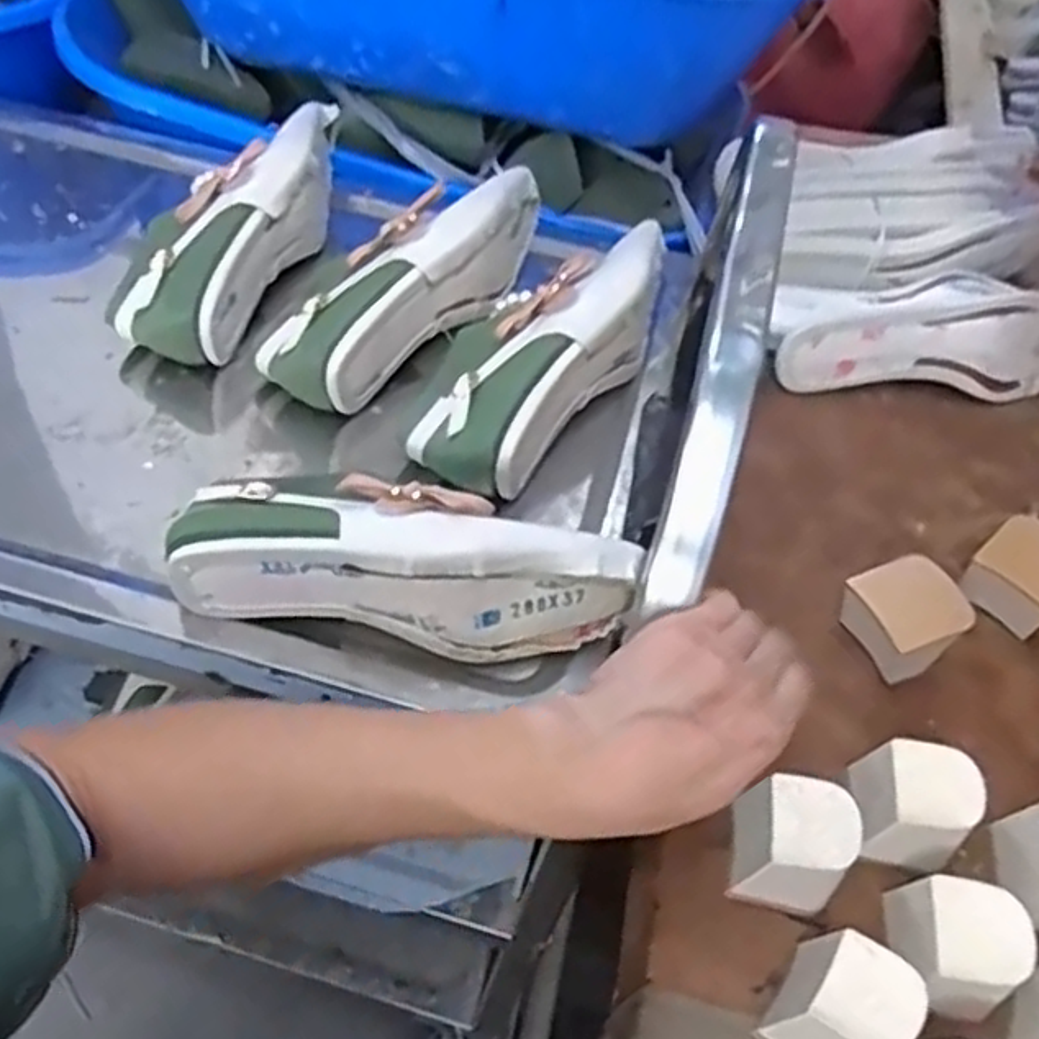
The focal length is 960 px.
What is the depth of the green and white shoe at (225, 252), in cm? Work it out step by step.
Opposite edges: (332, 103), (131, 348)
Actual size across the line of sight: about 22.0 cm
Apparent size = sqrt((332 - 131)^2 + (348 - 103)^2) = 317 px
Depth = focal length * actual size / apparent size = 960 * 22.0 / 317 = 66.6 cm
